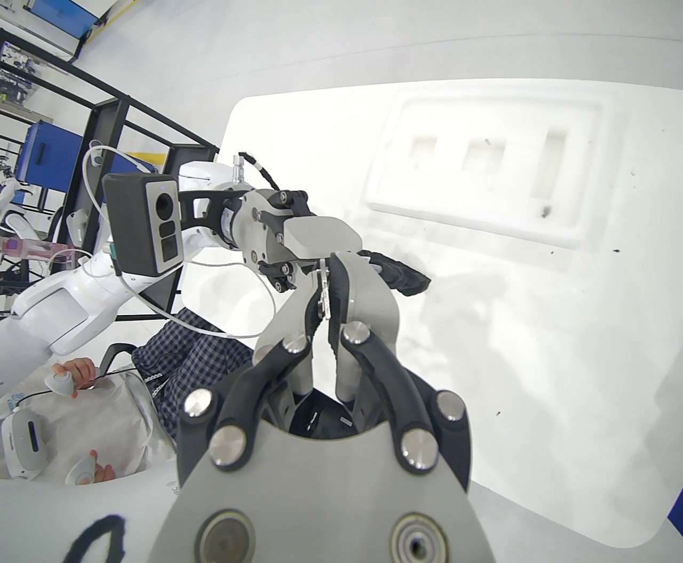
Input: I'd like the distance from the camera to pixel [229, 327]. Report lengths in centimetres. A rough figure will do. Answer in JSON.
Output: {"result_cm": 61}
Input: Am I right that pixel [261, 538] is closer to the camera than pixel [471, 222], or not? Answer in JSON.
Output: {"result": true}
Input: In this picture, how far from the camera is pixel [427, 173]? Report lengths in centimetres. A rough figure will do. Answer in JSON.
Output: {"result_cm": 39}
